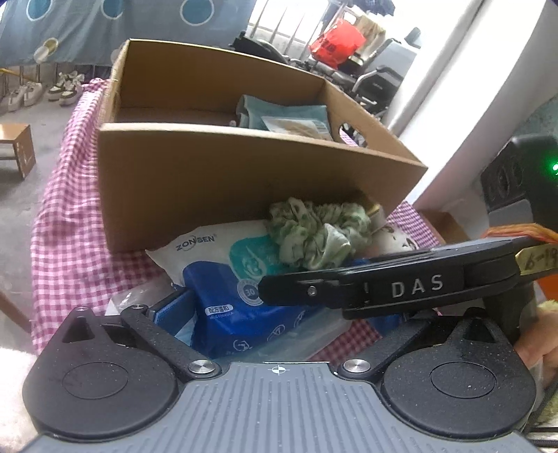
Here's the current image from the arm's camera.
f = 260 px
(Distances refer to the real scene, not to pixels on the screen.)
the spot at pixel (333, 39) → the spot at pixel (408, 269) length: 1502 mm
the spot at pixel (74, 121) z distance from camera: 236 mm
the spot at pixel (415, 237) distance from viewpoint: 408 mm
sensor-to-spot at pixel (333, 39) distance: 1129 mm
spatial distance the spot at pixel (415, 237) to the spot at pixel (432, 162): 727 mm
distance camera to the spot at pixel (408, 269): 91 mm
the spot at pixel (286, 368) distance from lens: 65 mm
